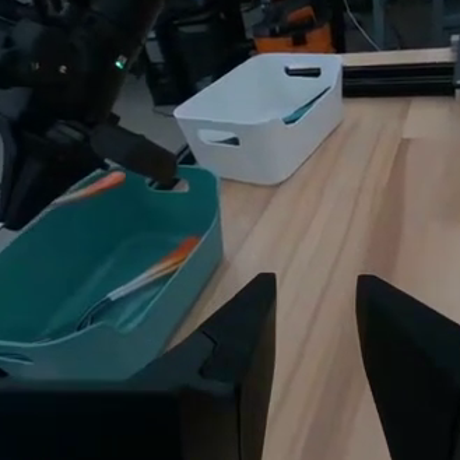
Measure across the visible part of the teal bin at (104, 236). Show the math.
True size ≈ 20.7 cm
Edges: (5, 369), (216, 180)
Size in pixels = √((216 - 5)² + (369 - 180)²) = 283 px
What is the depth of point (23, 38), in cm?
24.2
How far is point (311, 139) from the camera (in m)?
0.53
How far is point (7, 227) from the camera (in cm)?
31.0
